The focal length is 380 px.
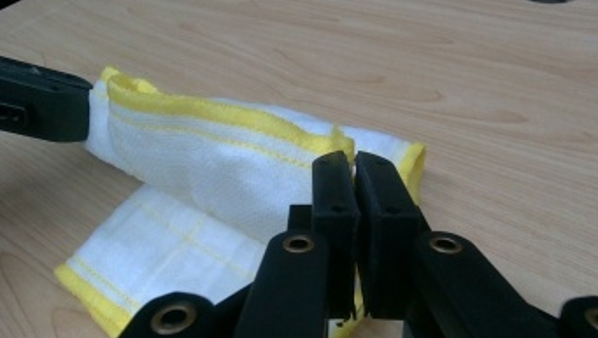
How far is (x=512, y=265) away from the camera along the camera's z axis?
6.38 inches

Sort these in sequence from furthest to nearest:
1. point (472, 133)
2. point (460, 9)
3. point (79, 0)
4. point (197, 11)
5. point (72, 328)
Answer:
point (79, 0) → point (197, 11) → point (460, 9) → point (472, 133) → point (72, 328)

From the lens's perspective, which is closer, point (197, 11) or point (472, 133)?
point (472, 133)

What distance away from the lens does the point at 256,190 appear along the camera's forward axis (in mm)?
112

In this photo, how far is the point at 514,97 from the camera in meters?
0.229

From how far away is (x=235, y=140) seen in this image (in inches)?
4.57

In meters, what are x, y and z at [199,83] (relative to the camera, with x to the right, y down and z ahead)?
(-0.076, -0.066, 0.296)

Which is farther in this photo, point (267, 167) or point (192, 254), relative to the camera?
point (192, 254)

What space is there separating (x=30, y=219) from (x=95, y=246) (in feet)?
0.243

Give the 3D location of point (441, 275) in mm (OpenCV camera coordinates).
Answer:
(23, 18, 62)

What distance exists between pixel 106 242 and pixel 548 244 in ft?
0.675

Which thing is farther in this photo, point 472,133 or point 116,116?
point 472,133

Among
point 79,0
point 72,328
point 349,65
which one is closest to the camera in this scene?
point 72,328

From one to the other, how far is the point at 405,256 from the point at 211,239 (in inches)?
5.07

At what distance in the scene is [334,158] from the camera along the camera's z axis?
96 millimetres

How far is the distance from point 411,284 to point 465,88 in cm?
20.1

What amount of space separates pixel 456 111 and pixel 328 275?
0.645 feet

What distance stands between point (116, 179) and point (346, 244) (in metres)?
0.205

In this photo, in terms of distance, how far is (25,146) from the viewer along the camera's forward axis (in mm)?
279

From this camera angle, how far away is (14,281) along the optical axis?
20.1cm

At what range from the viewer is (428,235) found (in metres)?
0.073

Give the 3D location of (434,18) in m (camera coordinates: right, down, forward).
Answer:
(0.110, -0.122, 0.303)

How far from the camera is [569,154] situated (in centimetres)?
19.4
